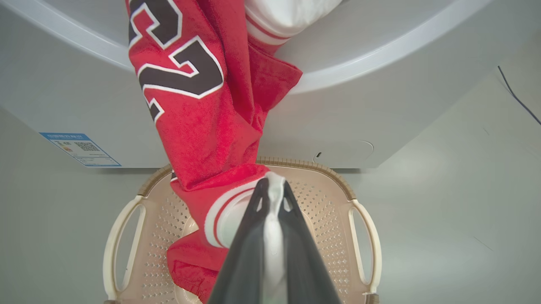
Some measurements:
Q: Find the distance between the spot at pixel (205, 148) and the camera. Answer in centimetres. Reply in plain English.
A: About 12.1 cm.
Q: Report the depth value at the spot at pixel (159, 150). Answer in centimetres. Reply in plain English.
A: The spot at pixel (159, 150) sits about 29.9 cm away.
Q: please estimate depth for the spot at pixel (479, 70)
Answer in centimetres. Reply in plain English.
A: Approximately 19.7 cm.
